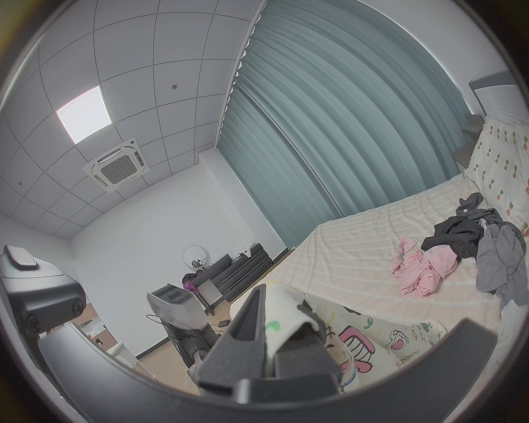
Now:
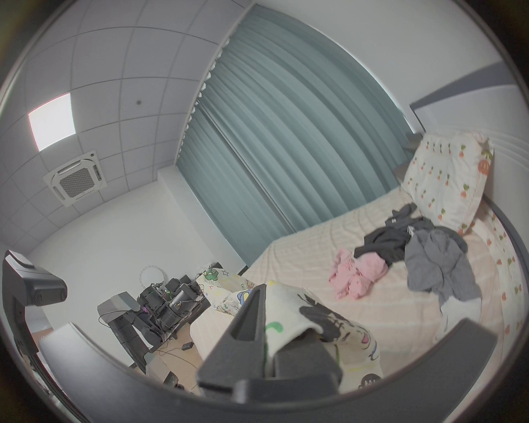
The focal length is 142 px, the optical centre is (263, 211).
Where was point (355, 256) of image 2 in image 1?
[423, 247]
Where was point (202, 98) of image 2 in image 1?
[240, 76]
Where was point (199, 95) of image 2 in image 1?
[236, 74]
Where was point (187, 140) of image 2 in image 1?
[227, 121]
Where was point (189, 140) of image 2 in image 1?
[230, 121]
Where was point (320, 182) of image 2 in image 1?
[375, 162]
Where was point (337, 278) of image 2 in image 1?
[405, 271]
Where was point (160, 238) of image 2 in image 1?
[203, 218]
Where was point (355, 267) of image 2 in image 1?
[427, 260]
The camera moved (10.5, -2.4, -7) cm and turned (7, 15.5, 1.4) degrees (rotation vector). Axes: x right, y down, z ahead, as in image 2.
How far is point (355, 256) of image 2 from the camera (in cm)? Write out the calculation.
In image 1: (423, 247)
Lens distortion: too large to triangulate
Depth by eye ≈ 57.0 cm
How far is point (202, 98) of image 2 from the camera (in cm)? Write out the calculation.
In image 1: (240, 76)
Lens distortion: too large to triangulate
Depth by eye ≈ 173.7 cm
